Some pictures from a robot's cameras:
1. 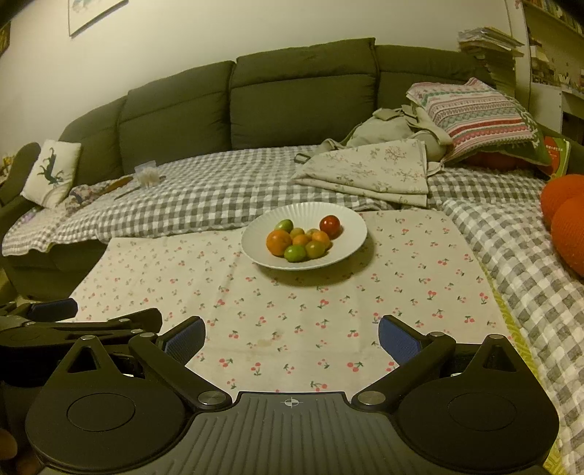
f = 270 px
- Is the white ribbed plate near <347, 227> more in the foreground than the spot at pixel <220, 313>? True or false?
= False
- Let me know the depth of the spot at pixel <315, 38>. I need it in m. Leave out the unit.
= 0.932
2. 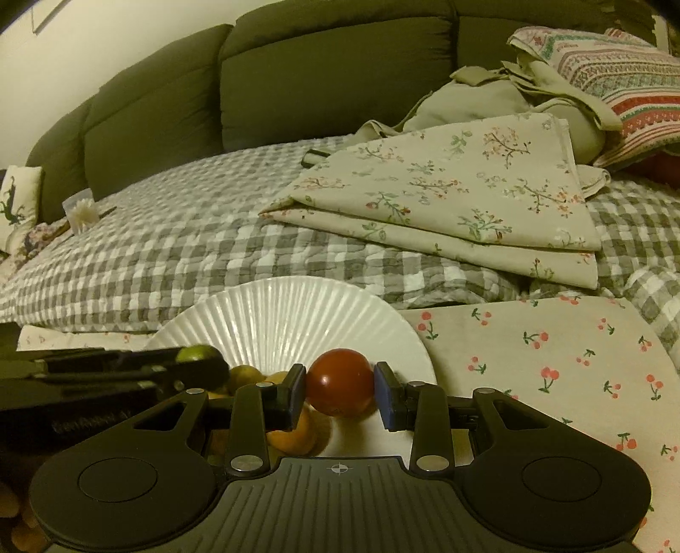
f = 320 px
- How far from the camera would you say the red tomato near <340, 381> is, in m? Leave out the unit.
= 0.135
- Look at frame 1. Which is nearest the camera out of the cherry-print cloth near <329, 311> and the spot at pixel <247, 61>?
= cherry-print cloth near <329, 311>
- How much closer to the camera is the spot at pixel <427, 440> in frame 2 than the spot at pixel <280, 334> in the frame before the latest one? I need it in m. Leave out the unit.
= 0.267
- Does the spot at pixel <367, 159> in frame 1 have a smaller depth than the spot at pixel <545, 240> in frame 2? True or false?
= False
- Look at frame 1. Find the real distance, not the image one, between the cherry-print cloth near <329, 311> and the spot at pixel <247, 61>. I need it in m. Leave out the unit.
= 1.102
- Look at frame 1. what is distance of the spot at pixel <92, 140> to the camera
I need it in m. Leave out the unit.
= 1.011
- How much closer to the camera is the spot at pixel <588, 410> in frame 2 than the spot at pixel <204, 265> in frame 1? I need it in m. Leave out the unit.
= 0.344
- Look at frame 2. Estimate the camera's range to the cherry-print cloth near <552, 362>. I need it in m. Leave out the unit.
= 0.165
